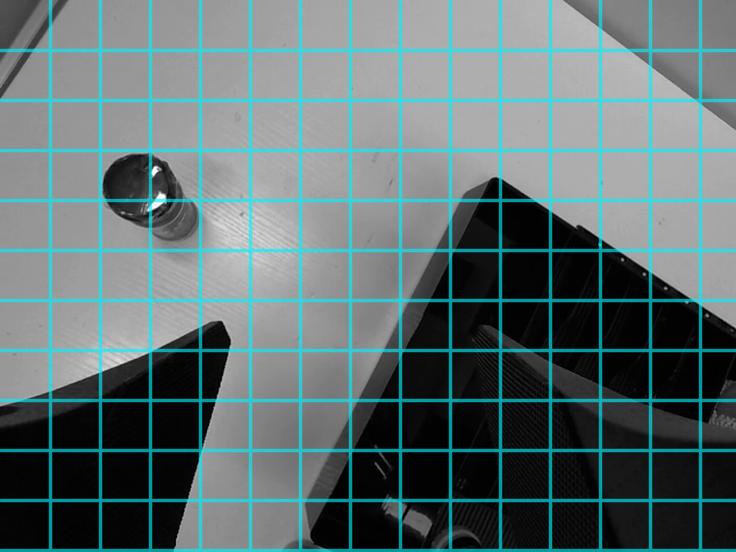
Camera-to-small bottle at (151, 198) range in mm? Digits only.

262

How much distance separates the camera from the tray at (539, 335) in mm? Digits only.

419

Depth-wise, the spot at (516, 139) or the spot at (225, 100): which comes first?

spot at (225, 100)

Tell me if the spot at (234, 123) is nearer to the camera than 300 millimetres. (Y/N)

N

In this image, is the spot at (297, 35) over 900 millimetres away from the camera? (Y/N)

N

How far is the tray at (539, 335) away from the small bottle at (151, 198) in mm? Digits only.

343

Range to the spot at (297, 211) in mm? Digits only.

383

